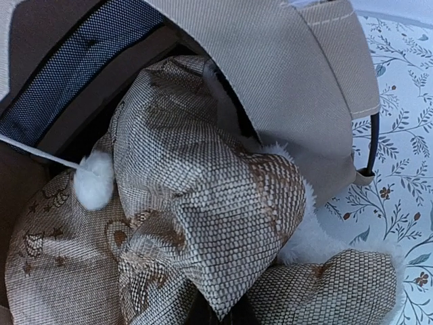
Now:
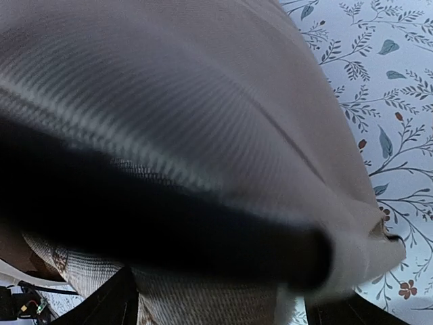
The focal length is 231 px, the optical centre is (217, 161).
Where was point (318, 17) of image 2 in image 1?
[391, 81]
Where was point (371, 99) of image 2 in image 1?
[428, 175]
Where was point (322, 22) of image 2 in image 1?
[393, 87]
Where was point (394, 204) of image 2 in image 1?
[432, 270]
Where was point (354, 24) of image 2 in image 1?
[421, 97]
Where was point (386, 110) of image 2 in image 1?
out of view
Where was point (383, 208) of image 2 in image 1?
[424, 273]
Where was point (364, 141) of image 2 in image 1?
[418, 213]
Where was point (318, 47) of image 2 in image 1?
[389, 114]
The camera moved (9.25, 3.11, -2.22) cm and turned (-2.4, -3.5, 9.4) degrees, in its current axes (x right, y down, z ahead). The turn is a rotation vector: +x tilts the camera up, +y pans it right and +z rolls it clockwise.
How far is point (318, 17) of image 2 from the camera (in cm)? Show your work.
In image 1: (391, 81)
Lens distortion: too large to triangulate
Depth ≈ 23.7 cm
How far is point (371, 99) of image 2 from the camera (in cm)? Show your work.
In image 1: (428, 175)
Lens distortion: too large to triangulate
Depth ≈ 19.0 cm
